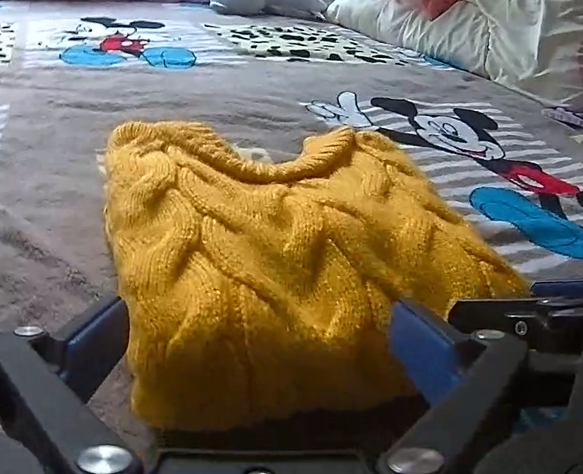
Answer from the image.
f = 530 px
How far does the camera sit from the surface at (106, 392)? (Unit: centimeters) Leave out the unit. 20.2
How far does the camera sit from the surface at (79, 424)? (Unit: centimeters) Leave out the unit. 6.8
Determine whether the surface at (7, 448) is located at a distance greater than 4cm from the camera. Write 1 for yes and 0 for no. 1
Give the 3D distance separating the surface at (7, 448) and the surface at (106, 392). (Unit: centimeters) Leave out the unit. 15.2
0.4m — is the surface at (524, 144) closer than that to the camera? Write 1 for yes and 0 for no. 0
